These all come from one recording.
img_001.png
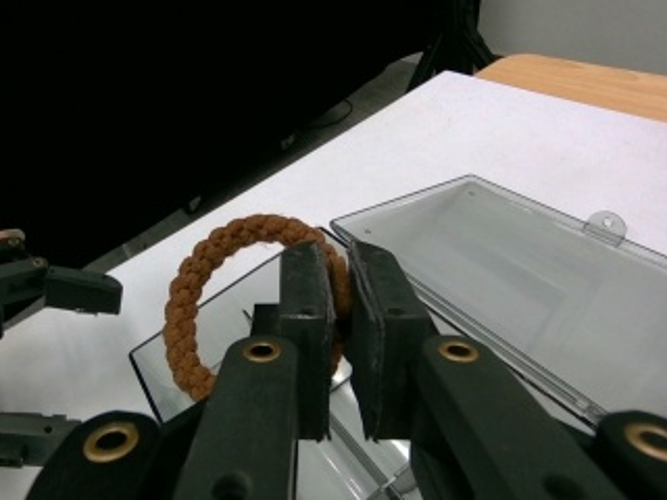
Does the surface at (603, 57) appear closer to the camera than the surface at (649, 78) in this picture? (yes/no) No
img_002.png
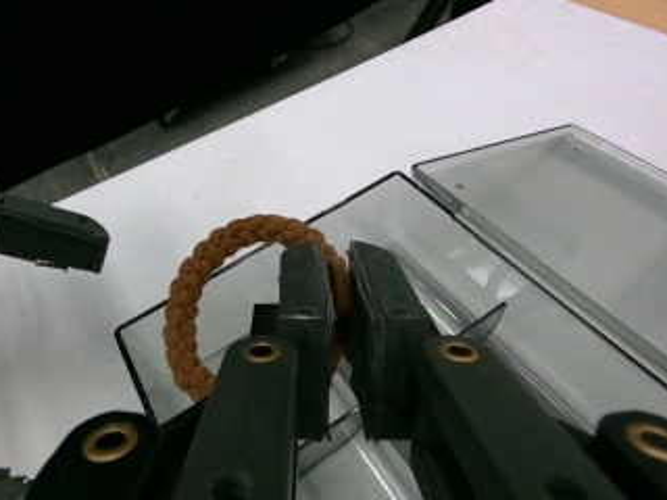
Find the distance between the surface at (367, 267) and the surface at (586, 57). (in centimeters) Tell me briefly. Estimated: 28.2 centimetres.
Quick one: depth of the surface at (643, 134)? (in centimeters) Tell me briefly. 24.9 centimetres or so.
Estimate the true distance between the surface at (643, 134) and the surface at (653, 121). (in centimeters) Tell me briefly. approx 1.3 centimetres
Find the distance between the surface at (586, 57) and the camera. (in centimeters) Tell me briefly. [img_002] Roughly 29.7 centimetres.
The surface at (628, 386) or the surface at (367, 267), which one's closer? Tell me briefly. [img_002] the surface at (367, 267)
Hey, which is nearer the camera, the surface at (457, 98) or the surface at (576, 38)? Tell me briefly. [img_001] The surface at (457, 98) is in front.
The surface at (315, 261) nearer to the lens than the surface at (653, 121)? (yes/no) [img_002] Yes
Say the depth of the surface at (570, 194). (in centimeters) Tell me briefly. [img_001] Somewhere near 29.3 centimetres.
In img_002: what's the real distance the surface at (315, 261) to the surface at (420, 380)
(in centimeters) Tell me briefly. My estimate is 3.5 centimetres.
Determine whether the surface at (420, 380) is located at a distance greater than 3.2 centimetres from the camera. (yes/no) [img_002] Yes
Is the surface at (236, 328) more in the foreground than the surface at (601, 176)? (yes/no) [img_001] Yes
